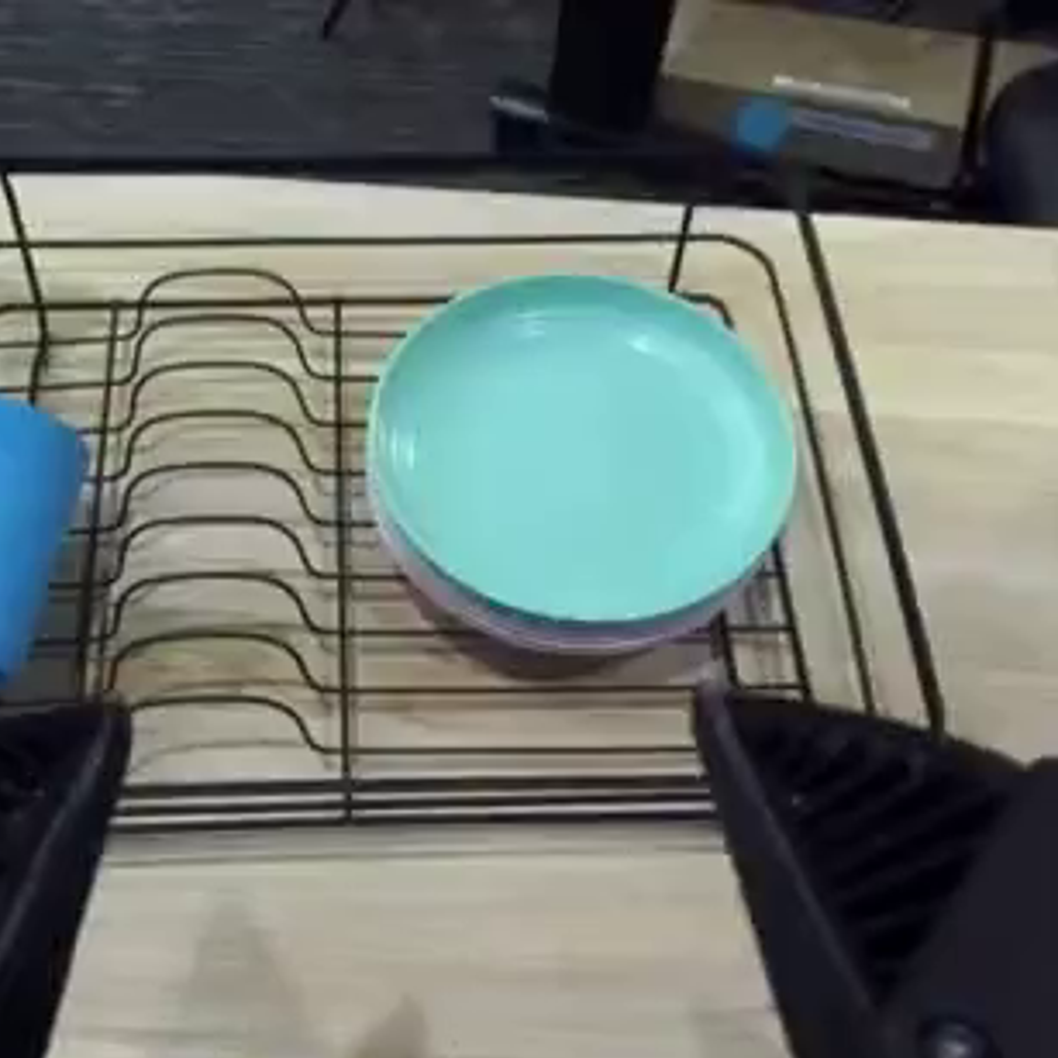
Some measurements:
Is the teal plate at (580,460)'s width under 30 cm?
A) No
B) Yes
B) Yes
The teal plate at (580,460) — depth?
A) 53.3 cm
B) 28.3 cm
A) 53.3 cm
